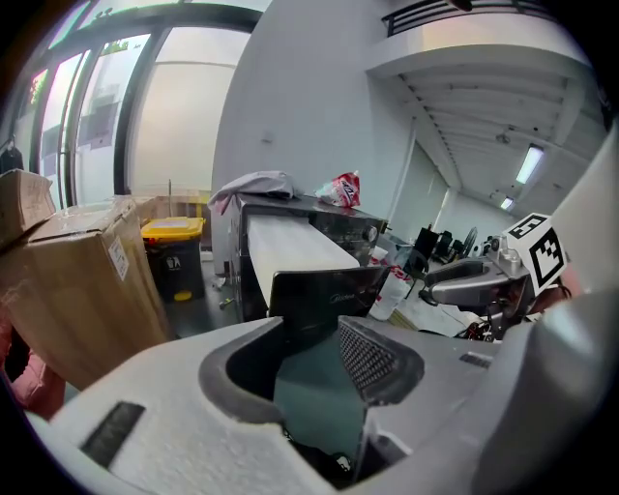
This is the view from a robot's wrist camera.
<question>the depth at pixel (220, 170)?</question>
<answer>0.90 m.</answer>
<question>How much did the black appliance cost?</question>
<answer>I can't tell its price from the photo.</answer>
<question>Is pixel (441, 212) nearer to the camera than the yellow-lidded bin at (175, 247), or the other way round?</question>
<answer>The yellow-lidded bin at (175, 247).</answer>
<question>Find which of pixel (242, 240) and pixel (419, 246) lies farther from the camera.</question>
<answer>Pixel (419, 246).</answer>
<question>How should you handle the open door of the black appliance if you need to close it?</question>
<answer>Push it gently, without forcing it.</answer>
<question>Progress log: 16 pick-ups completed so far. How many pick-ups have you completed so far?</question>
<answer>16 pick-ups</answer>
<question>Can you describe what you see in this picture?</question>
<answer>Behind my gripper is a bright, high-ceilinged room with an open black microwave-like appliance, cardboard boxes on the left, a dark bin with a yellow lid, and a cluttered work area with robotic equipment on the right.</answer>
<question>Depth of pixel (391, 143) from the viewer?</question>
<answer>1.55 m.</answer>
